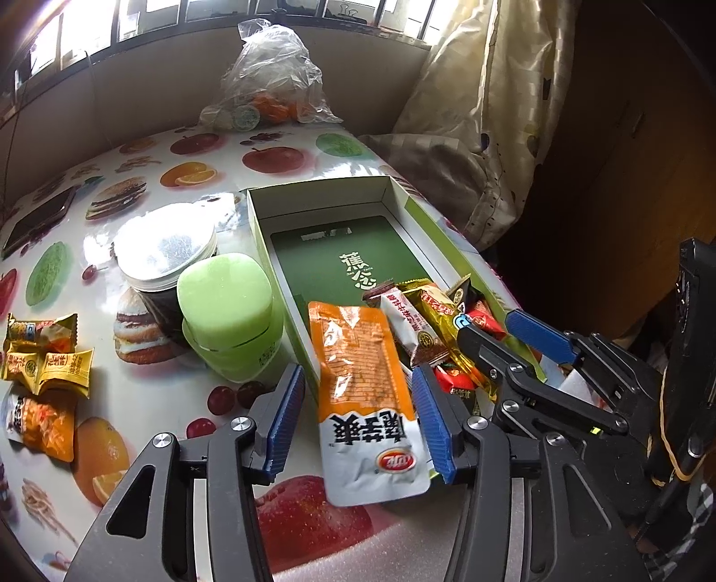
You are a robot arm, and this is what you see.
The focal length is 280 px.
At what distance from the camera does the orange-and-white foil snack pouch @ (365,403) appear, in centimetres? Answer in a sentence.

The distance from the camera to the orange-and-white foil snack pouch @ (365,403) is 12.7 cm.

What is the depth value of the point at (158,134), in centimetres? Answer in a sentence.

The point at (158,134) is at a depth of 33.9 cm.

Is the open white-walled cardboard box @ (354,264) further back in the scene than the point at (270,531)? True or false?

true

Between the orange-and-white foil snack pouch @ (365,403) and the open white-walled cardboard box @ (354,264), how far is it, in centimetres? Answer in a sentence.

The straight-line distance between the open white-walled cardboard box @ (354,264) and the orange-and-white foil snack pouch @ (365,403) is 13.1 cm.

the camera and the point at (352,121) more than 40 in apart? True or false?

false

